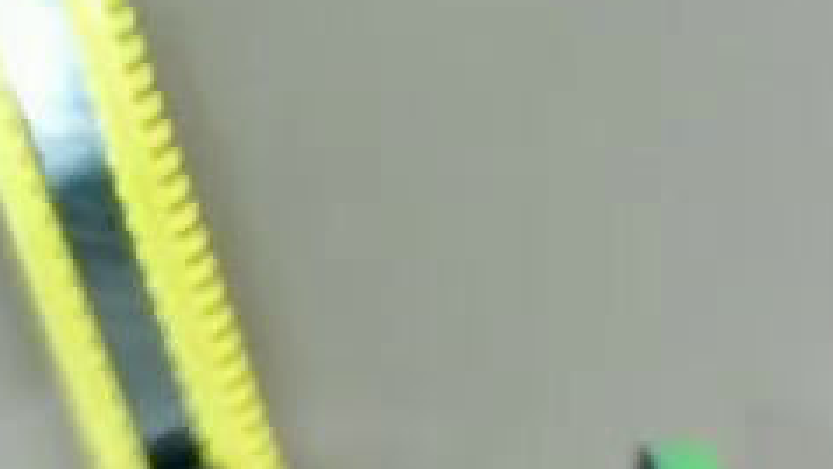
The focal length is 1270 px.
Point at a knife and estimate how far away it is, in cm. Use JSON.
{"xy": [85, 201], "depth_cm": 16.6}
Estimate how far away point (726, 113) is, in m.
0.17
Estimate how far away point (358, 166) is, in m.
0.17
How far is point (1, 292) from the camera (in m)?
0.17
